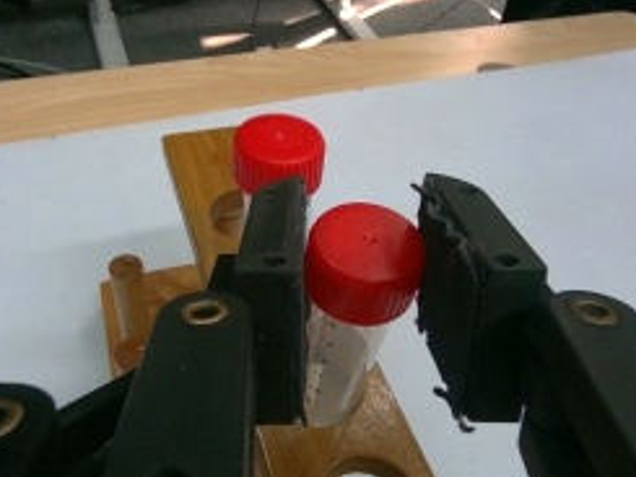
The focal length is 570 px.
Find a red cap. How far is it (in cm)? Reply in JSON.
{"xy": [367, 255], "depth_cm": 8.8}
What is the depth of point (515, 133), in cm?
37.7
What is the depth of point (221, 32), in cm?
168.0
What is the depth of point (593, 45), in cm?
53.7
